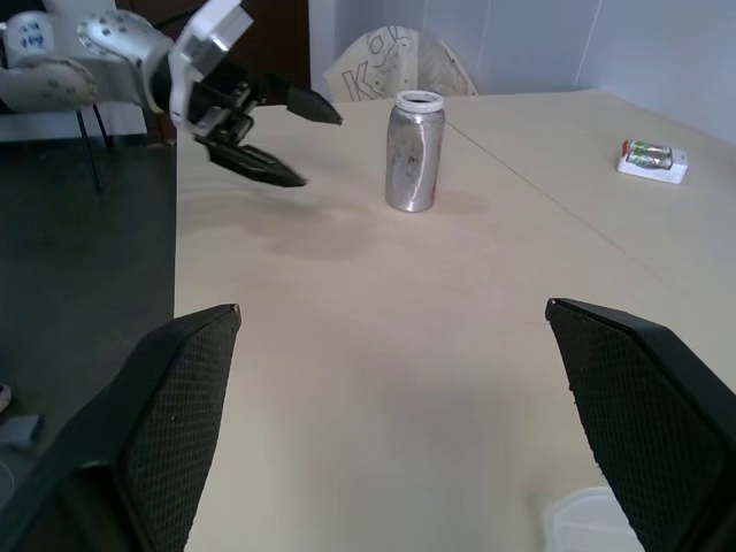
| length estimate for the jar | 11 cm |
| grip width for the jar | 5 cm |
